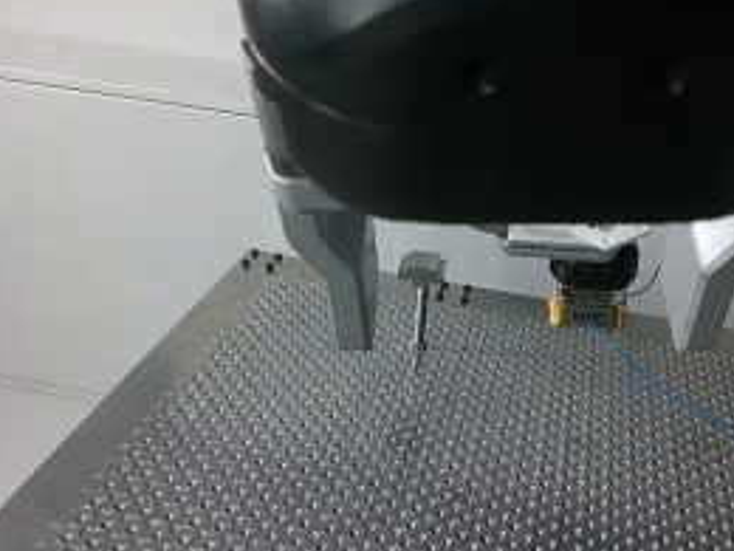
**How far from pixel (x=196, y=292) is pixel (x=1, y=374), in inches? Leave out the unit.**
21.8

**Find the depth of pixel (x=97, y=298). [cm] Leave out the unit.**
182.0

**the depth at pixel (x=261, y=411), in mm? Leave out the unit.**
802

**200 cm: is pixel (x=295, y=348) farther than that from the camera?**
no

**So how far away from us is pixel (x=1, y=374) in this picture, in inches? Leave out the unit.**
78.3

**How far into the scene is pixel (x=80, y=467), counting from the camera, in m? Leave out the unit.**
0.724

